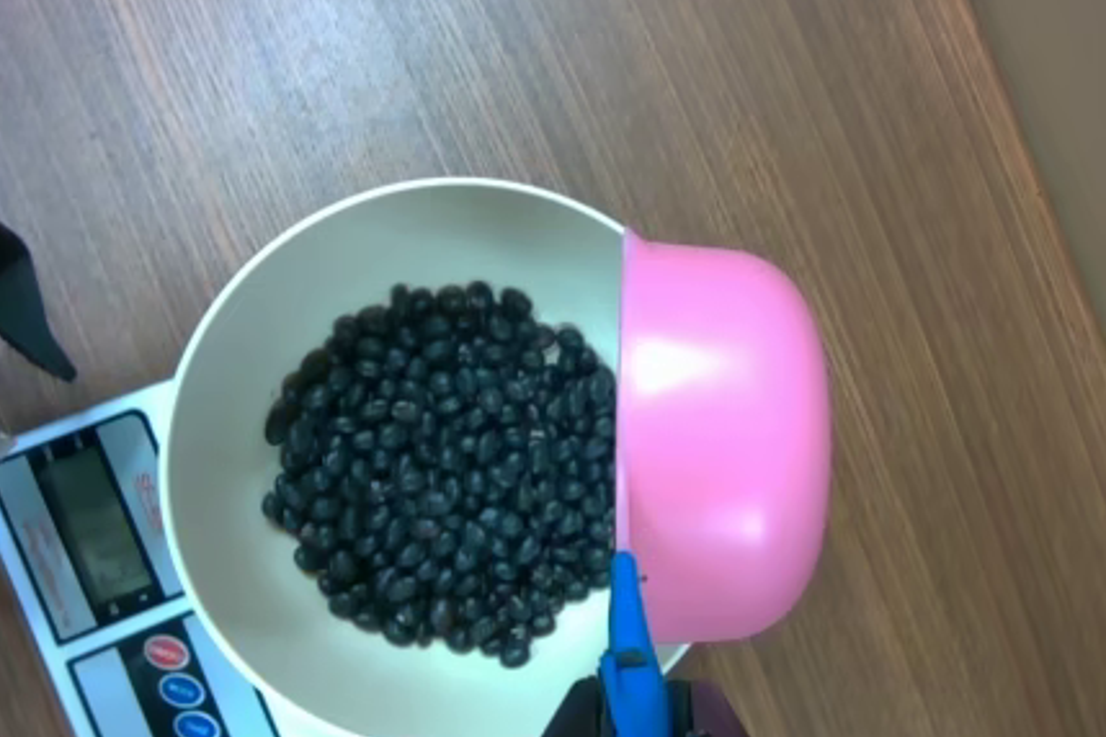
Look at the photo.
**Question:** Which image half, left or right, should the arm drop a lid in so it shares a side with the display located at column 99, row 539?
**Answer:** Left.

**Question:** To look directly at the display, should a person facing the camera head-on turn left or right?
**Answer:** Right.

